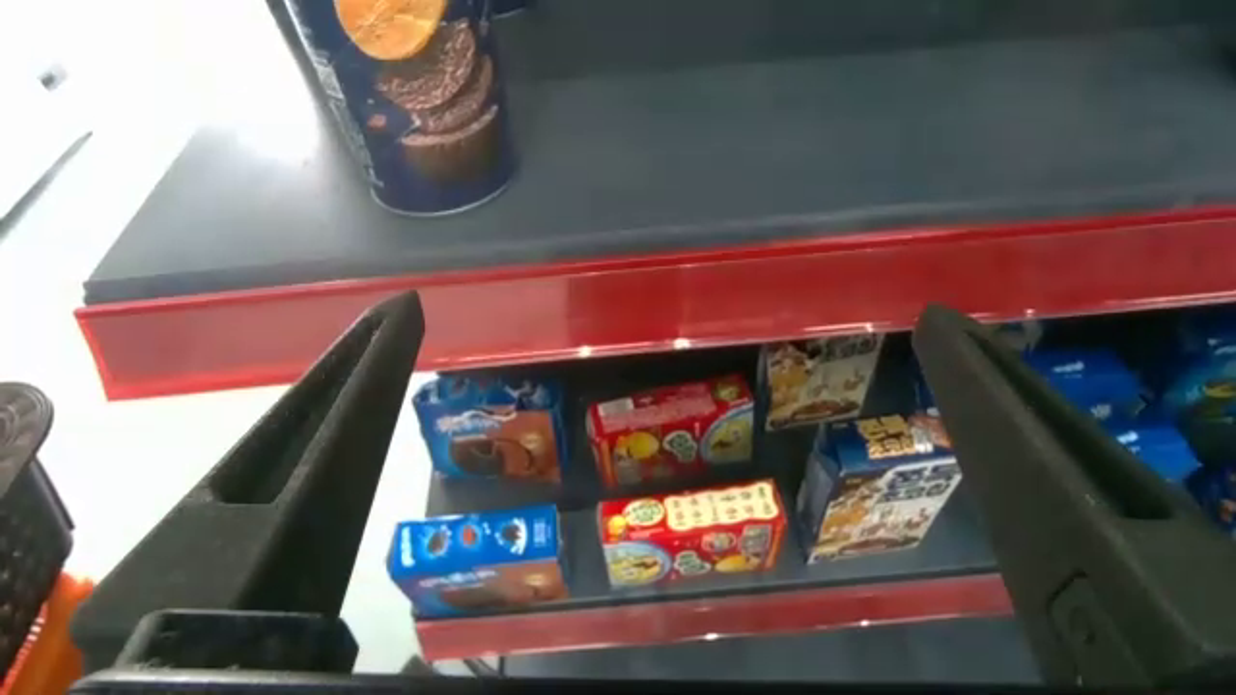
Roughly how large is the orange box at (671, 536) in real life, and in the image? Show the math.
Physical size ~ 14.6 cm
Edge pixels: (604, 546), (785, 521)
Size in the image = sqrt((785 - 604)**2 + (546 - 521)**2) = 183 px
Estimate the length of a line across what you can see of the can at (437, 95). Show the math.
Physical size ~ 6.0 cm
Edge pixels: (334, 112), (500, 86)
Size in the image = sqrt((500 - 334)**2 + (112 - 86)**2) = 168 px
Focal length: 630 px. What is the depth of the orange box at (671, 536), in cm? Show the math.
Depth = focal length * physical size / size in the image = 630 * 14.6 / 183 = 50.3 cm
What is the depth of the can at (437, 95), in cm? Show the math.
Depth = focal length * physical size / size in the image = 630 * 6.0 / 168 = 22.5 cm
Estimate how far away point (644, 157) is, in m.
0.27
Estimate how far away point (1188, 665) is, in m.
0.06
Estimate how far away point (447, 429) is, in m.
0.56
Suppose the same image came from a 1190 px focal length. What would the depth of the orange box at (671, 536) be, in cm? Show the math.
Depth = focal length * physical size / size in the image = 1190 * 14.6 / 183 = 94.9 cm
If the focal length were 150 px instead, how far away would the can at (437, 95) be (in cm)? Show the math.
Depth = focal length * physical size / size in the image = 150 * 6.0 / 168 = 5.4 cm
